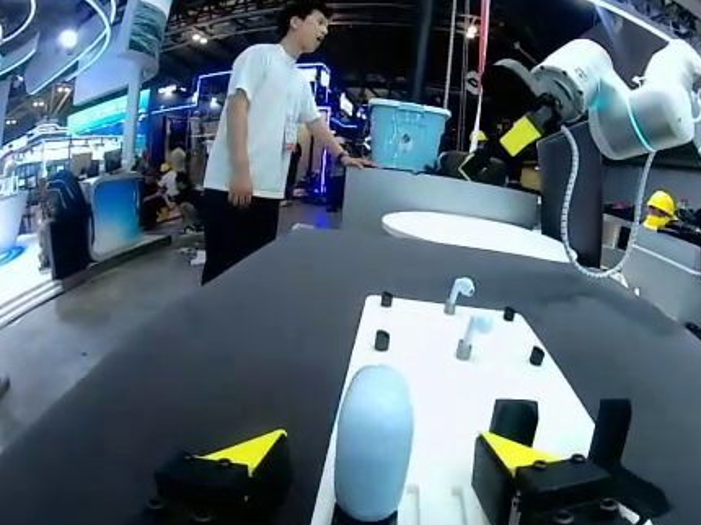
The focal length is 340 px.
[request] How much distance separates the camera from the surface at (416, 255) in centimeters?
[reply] ~54.8 cm
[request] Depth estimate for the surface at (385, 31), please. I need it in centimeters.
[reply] ~527.9 cm
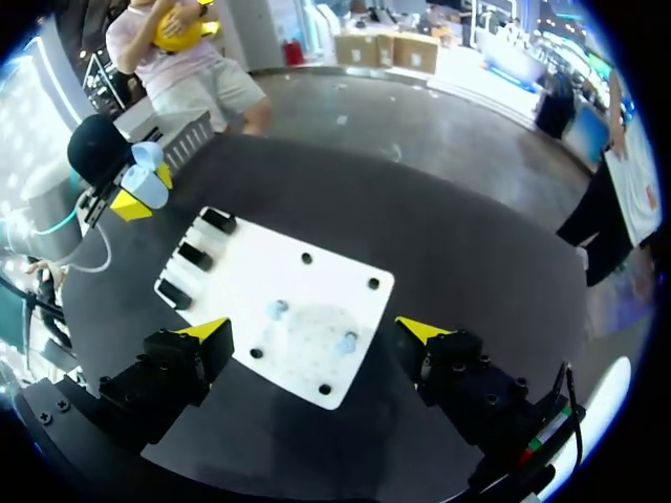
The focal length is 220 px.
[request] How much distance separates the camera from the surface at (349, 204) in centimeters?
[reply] ~29.0 cm
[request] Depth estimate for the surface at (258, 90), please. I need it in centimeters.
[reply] ~81.5 cm
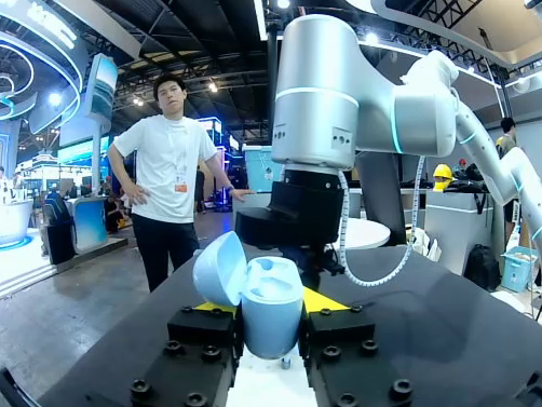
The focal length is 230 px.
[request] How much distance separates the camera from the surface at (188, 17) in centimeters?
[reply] ~303.9 cm
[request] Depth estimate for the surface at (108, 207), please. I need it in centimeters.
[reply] ~341.9 cm
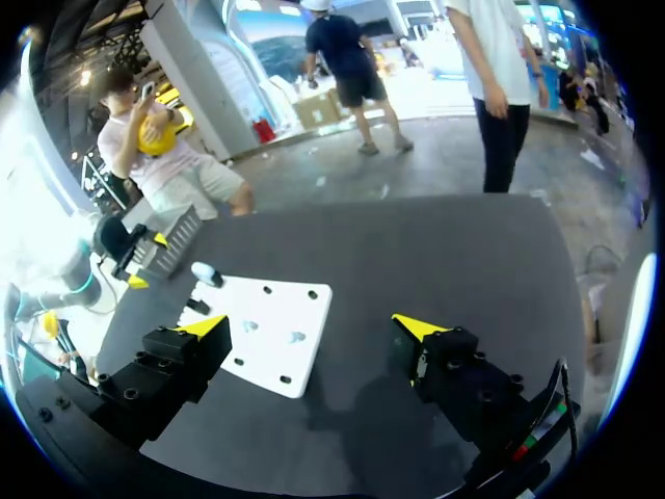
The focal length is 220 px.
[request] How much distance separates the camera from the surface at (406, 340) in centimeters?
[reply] ~8.1 cm
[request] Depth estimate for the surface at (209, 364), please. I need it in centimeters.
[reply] ~7.5 cm
